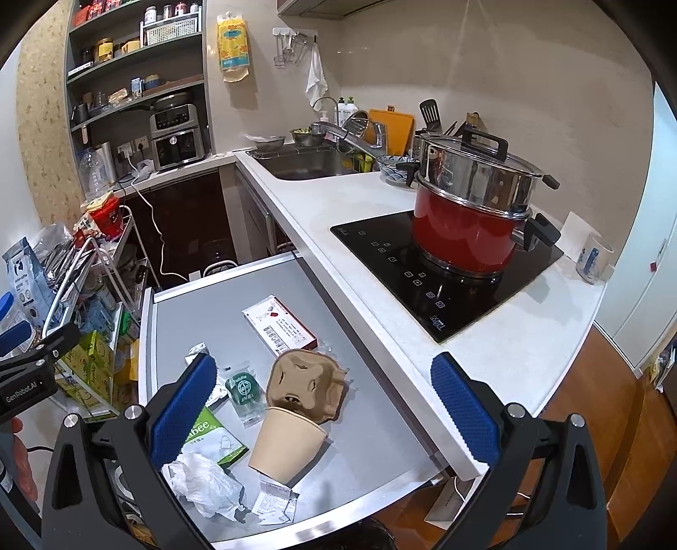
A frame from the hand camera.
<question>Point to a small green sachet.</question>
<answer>x=243, y=387</answer>
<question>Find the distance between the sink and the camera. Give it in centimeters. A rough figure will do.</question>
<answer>Around 121 centimeters</answer>
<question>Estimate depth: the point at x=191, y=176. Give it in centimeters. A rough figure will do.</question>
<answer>Around 115 centimeters</answer>
